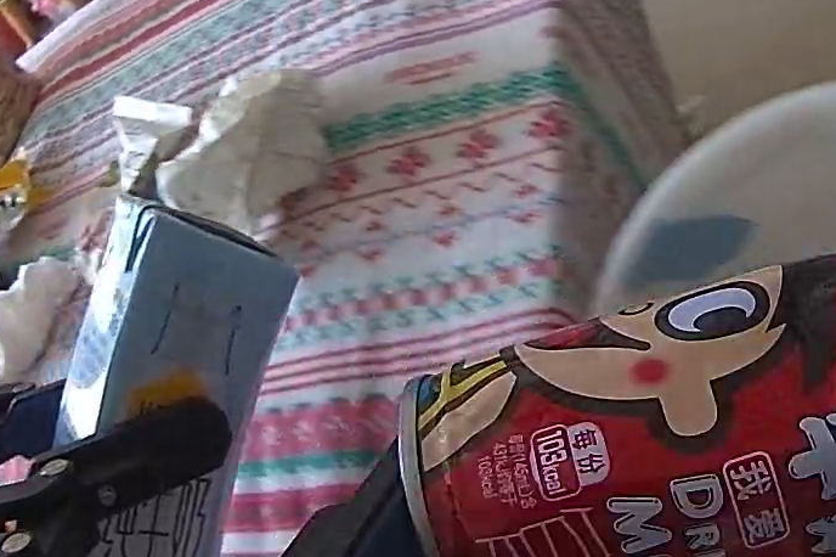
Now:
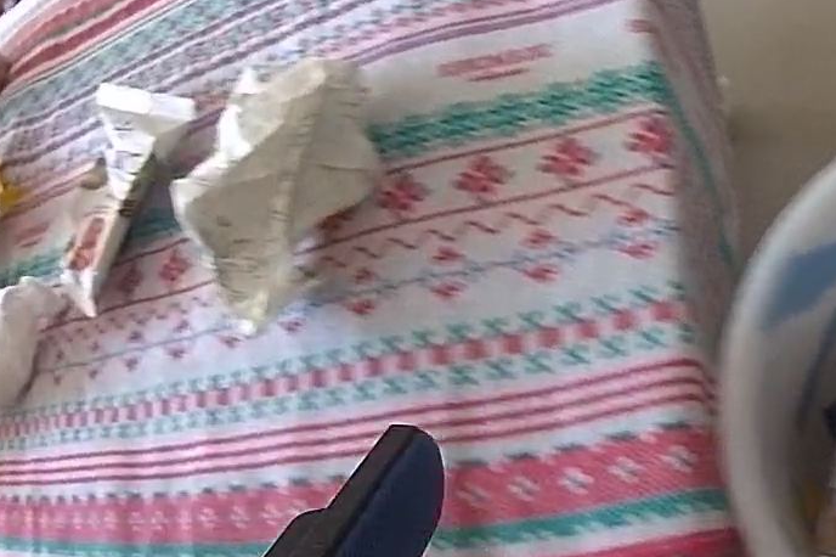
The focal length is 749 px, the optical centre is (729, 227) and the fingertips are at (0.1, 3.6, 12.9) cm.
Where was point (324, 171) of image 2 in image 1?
[277, 157]
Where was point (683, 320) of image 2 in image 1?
[555, 276]
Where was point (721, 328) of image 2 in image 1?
[591, 283]
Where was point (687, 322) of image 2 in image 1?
[558, 278]
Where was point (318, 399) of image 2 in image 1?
[266, 346]
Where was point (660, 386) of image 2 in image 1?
[529, 329]
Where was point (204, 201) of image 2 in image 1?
[180, 179]
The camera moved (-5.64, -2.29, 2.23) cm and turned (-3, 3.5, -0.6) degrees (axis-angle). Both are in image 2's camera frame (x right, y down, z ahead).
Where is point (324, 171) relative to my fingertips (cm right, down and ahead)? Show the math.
In image 1: (277, 157)
Lens distortion: too large to triangulate
Estimated depth ≈ 20.3 cm
Right of the camera ≈ -12.3 cm
Down from the camera ≈ -1.7 cm
Offset = (right, down, depth) - fingertips = (-12.3, -1.7, 20.3) - (0.1, 3.6, 12.9) = (-12.4, -5.3, 7.4) cm
Between the fingers? no
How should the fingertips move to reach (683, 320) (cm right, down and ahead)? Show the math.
In image 1: (555, 276)
Lens distortion: small
Corrected for the turn = (555, 276) rotated by (3, -3.5, 0.6) degrees = (506, 235)
Disparity in x = 506 - 683 = -177 px
Pixels from centre = 506 - 729 = -223 px
Depth = (focal length × move right - pixels from centre × move ahead) / disparity = (749 × (-5.64) - (-223) × 2.23) / (-177) = (-4224.36 - (-497.29)) / (-177) = -3727.07 / (-177) = 21.1 cm
Right of the camera = (x - centre x) × depth / focal length = (683 - 729) × 21.1 / 749 = -1.3 cm
Down from the camera = (y - centre y) × depth / focal length = (320 - 227) × 21.1 / 749 = 2.6 cm
Offset = (right, down, depth) - fingertips = (-1.3, 2.6, 21.1) - (0.1, 3.6, 12.9) = (-1.4, -1.0, 8.2) cm
Between the fingers? no
